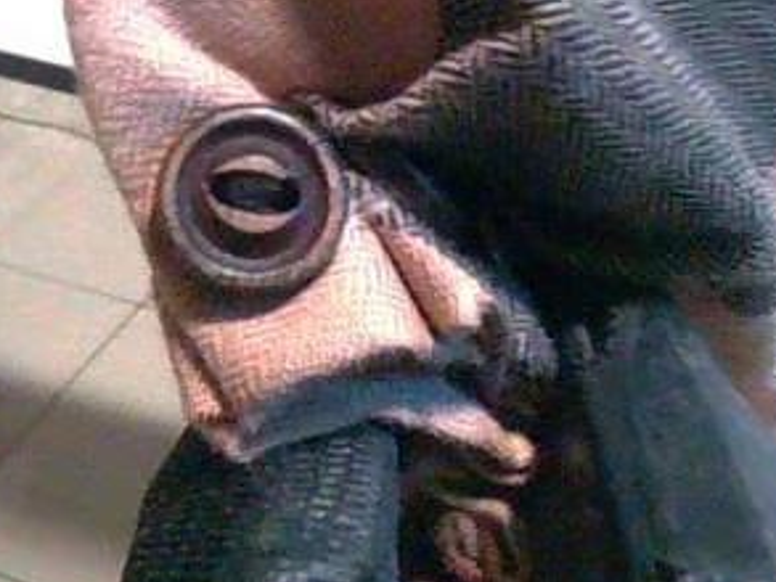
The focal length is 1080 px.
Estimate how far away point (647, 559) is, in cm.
6.1
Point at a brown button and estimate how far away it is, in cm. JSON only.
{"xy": [252, 183], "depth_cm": 7.0}
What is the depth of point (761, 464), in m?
0.065
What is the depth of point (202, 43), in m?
0.077
